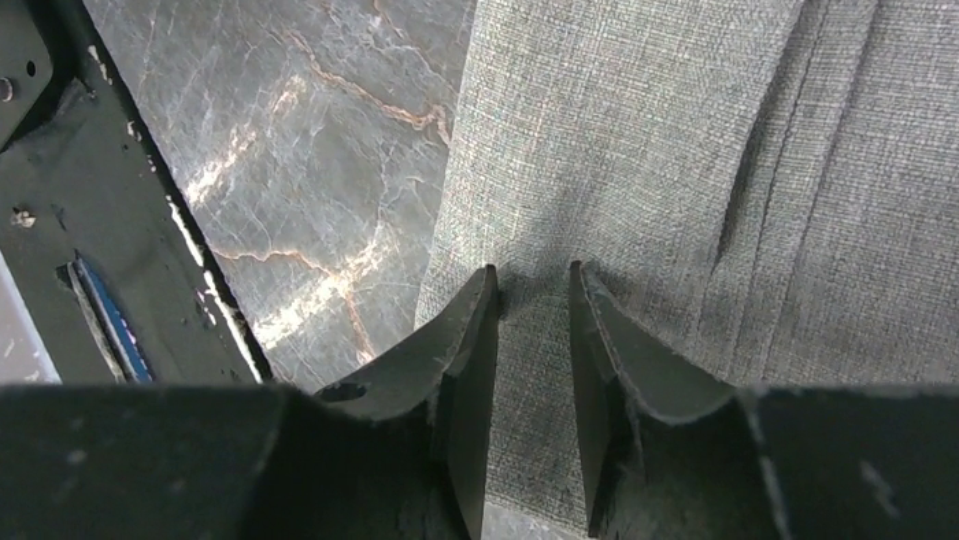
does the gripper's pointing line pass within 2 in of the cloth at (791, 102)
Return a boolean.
False
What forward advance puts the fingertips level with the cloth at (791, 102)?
That'd be 1.8 cm.
